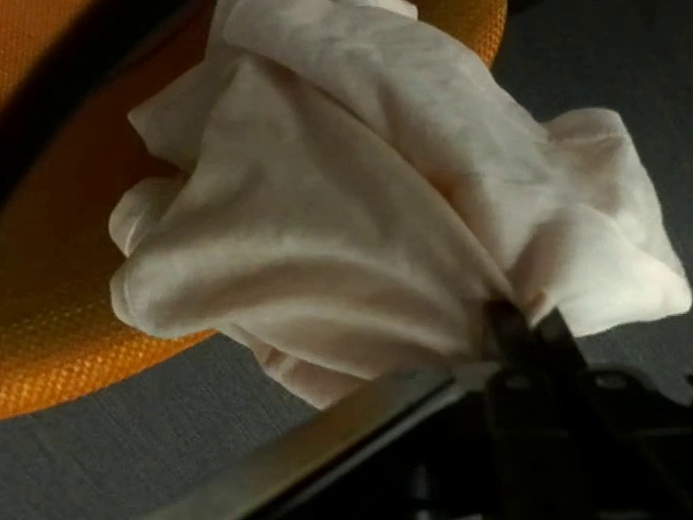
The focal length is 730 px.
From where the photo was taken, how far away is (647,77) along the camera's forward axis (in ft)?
4.823

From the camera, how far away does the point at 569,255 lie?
0.165 metres

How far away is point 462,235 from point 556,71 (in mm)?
1353

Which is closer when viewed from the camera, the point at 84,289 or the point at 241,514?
the point at 241,514

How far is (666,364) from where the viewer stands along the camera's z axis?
1.538 metres

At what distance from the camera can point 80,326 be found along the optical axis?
37.7cm

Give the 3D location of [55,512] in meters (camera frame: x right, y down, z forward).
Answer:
(-0.476, 0.417, 1.227)

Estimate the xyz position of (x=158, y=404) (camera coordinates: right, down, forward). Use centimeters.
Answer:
(-31.9, 24.8, 126.4)

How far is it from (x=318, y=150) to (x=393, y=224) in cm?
3.2

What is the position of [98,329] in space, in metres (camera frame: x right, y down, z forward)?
(-0.125, 0.035, 0.377)

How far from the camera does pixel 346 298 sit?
176 millimetres

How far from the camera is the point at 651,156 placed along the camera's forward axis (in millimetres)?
1487

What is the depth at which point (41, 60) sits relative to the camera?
2.108 feet

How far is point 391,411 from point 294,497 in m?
0.024

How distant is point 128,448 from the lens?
125.4 centimetres

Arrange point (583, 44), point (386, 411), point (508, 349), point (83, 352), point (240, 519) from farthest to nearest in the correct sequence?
point (583, 44) > point (83, 352) > point (508, 349) > point (386, 411) > point (240, 519)

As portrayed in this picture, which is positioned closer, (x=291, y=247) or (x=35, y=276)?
(x=291, y=247)

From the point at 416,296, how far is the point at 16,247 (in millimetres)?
326

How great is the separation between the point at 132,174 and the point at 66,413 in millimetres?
887

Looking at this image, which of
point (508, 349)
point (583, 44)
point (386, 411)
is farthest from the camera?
point (583, 44)

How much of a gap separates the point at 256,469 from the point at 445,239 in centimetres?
8.3

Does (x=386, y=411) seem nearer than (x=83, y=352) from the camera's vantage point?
Yes

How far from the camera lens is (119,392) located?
1249mm
